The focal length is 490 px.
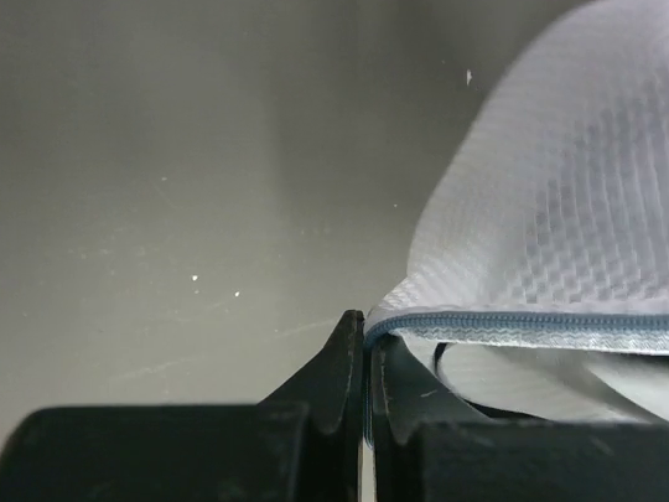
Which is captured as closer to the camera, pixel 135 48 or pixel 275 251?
pixel 135 48

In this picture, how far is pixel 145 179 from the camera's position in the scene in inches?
7.37

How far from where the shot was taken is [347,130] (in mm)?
212

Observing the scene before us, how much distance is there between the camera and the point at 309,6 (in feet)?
0.606

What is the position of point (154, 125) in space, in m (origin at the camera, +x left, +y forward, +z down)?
(0.065, 0.181, -0.046)

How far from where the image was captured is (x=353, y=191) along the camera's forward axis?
0.226 meters

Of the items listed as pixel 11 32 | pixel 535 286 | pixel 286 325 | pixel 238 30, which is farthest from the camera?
pixel 286 325

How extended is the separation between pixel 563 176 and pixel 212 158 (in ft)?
0.441

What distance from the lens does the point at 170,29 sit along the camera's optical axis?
0.558ft

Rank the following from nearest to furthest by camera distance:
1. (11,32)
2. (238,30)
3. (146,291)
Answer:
(11,32) → (238,30) → (146,291)

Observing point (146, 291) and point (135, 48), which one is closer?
point (135, 48)

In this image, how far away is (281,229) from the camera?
0.219 metres

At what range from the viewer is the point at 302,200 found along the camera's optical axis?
0.218 metres

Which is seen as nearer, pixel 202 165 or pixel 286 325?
pixel 202 165

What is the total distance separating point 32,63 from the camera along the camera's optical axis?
159 millimetres

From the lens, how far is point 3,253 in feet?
0.585

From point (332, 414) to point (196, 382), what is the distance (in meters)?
0.179

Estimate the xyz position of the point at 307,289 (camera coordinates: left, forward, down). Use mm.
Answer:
(13, 239, 19)

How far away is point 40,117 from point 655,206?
18.1 centimetres

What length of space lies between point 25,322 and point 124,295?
36 millimetres

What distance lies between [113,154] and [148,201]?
21 millimetres

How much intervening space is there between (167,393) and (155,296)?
0.053 metres

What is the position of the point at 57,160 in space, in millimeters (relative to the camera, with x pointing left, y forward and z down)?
(96, 173, -31)
